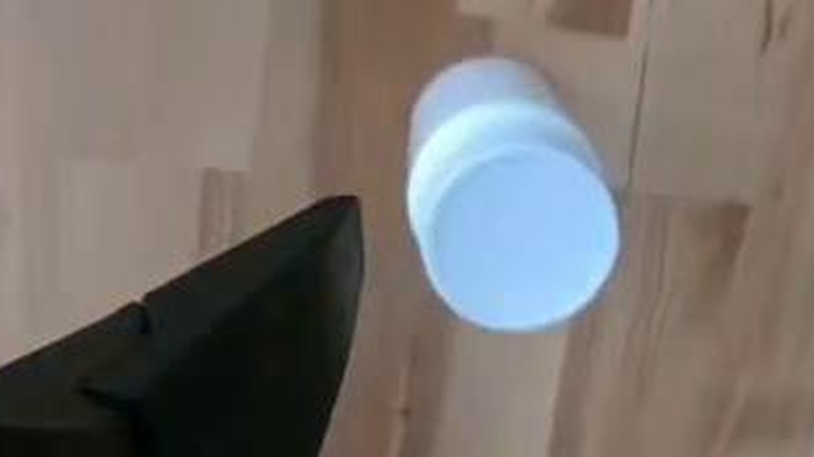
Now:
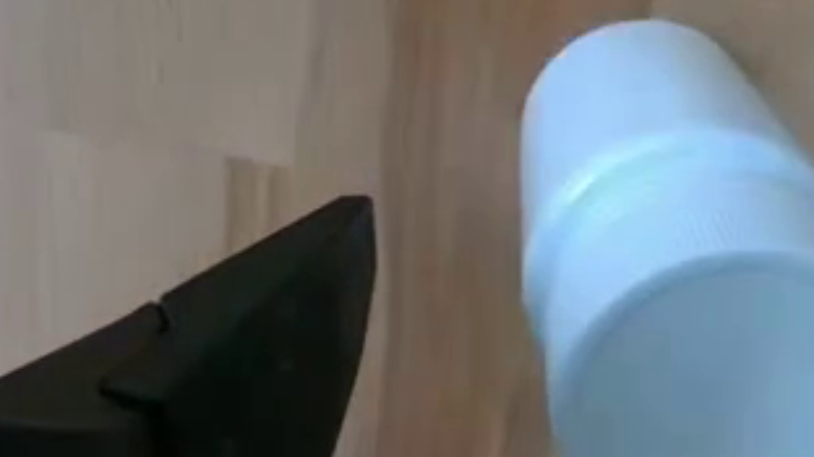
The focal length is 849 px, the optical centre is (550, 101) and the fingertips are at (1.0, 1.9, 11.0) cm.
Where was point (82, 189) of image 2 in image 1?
[94, 200]
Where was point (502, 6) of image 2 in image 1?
[392, 53]
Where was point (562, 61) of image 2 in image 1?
[434, 87]
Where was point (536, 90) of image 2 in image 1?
[417, 108]
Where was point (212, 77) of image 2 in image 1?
[192, 112]
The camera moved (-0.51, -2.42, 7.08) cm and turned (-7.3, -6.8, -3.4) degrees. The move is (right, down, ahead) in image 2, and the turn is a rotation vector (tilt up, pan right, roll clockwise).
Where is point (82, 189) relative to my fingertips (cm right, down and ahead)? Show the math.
Same point in image 1: (94, 200)
Lens distortion: small
Without the rotation = (94, 200) rotated by (7.3, 6.8, 3.4) degrees = (217, 66)
Shift in x = 217 - 82 = 135 px
Pixels from centre = 217 - 550 = -333 px
Depth = (focal length · move right - pixels from centre · move ahead) / shift = (849 · (-0.51) - (-333) · 7.08) / 135 = (-432.99 - (-2357.64)) / 135 = 1924.65 / 135 = 14.3 cm
Right of the camera = (x - centre x) · depth / focal length = (82 - 550) · 14.3 / 849 = -7.9 cm
Down from the camera = (y - centre y) · depth / focal length = (189 - 101) · 14.3 / 849 = 1.5 cm
From the fingertips = (right, down, depth) - fingertips = (-7.9, 1.5, 14.3) - (1.0, 1.9, 11.0) = (-8.9, -0.4, 3.3) cm
Would the fingertips close on that exact spot? no
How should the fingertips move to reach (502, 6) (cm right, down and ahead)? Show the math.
Same point in image 1: (392, 53)
Lens distortion: small
Without the rotation = (392, 53) rotated by (7.3, 6.8, 3.4) degrees = (499, -62)
Shift in y = -62 - 6 = -68 px
Pixels from centre = -62 - 101 = -163 px
Depth = (focal length · move down - pixels from centre · move ahead) / shift = (849 · (-2.42) - (-163) · 7.08) / (-68) = (-2054.58 - (-1154.04)) / (-68) = -900.54 / (-68) = 13.2 cm
Right of the camera = (x - centre x) · depth / focal length = (502 - 550) · 13.2 / 849 = -0.7 cm
Down from the camera = (y - centre y) · depth / focal length = (6 - 101) · 13.2 / 849 = -1.5 cm
From the fingertips = (right, down, depth) - fingertips = (-0.7, -1.5, 13.2) - (1.0, 1.9, 11.0) = (-1.7, -3.4, 2.2) cm
Would the fingertips close on that exact spot? no
